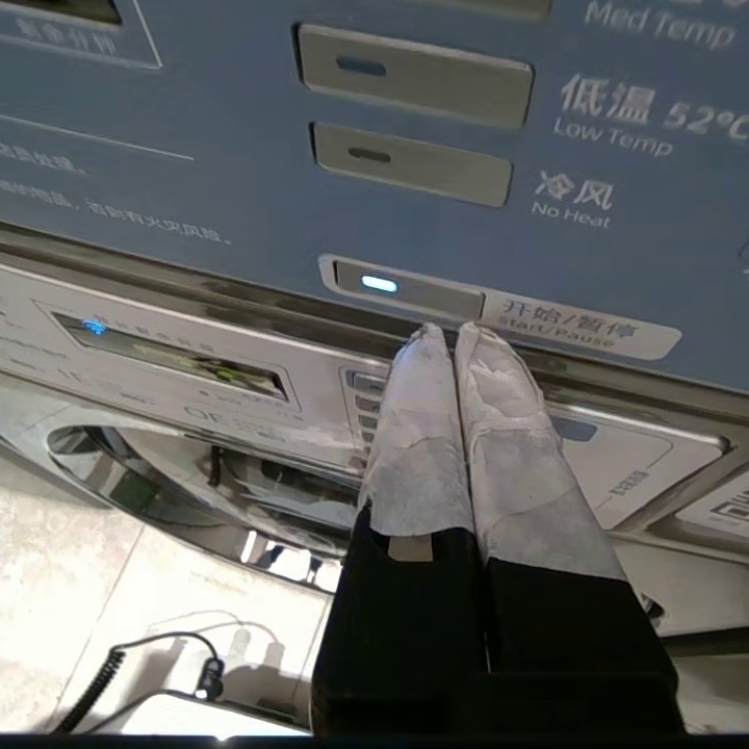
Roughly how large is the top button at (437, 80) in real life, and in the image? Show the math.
Real span ≈ 2.8 cm
Edges: (301, 54), (528, 98)
Span in pixels = sqrt((528 - 301)^2 + (98 - 54)^2) = 231 px
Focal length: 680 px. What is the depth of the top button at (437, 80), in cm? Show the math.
Depth = focal length * real span / span in pixels = 680 * 2.8 / 231 = 8.2 cm
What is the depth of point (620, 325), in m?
0.118
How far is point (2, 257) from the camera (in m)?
0.167
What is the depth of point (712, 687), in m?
0.637
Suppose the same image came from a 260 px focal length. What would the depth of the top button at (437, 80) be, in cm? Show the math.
Depth = focal length * real span / span in pixels = 260 * 2.8 / 231 = 3.2 cm
